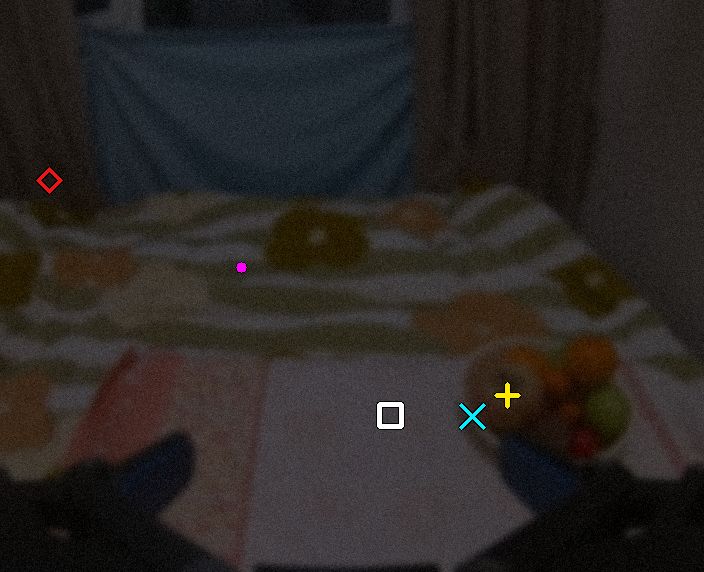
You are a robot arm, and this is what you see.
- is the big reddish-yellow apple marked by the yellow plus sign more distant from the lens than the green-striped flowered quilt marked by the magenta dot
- No
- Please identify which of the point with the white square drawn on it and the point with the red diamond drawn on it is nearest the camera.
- The point with the white square drawn on it
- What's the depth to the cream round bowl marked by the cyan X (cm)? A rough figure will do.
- Approximately 44 cm
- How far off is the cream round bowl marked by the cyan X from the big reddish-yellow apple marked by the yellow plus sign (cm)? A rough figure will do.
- Approximately 4 cm
